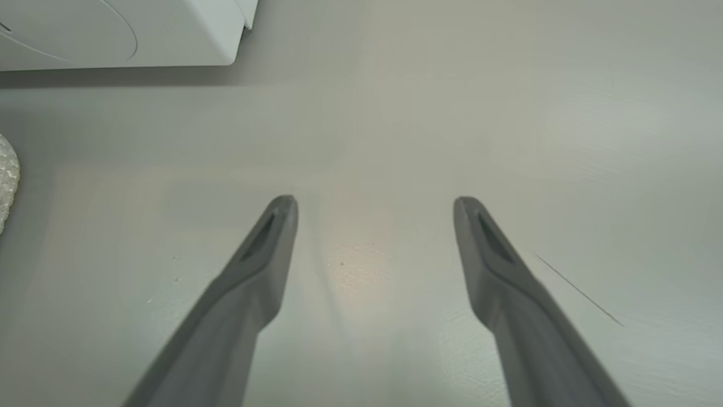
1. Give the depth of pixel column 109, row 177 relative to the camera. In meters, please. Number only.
0.335
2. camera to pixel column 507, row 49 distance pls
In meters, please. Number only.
0.339
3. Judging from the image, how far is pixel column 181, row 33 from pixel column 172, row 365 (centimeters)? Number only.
29.0
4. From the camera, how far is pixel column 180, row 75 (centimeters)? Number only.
36.8
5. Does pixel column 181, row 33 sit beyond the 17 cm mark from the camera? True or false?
True.
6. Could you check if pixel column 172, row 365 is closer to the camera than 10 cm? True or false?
True.
